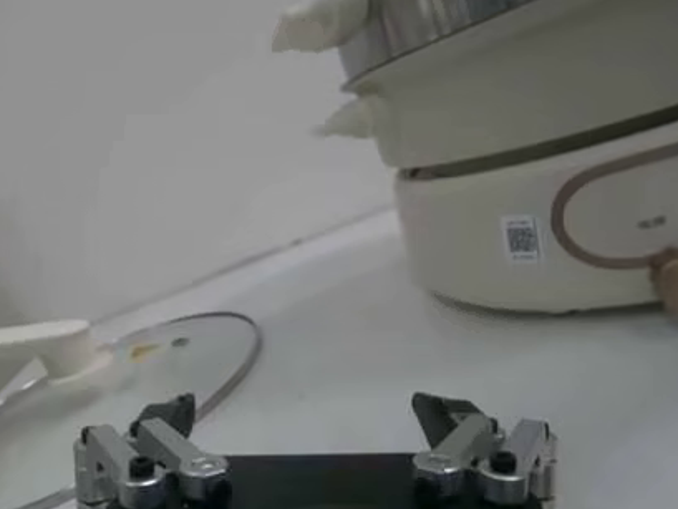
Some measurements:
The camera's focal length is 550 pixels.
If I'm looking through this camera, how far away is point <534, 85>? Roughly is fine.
approx. 0.25 m
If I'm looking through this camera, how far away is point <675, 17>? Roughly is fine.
approx. 0.23 m
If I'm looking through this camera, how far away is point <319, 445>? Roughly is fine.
approx. 0.27 m
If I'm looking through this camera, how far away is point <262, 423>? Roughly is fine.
approx. 0.30 m
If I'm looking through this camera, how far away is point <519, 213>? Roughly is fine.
approx. 0.27 m
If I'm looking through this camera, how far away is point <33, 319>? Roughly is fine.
approx. 0.68 m
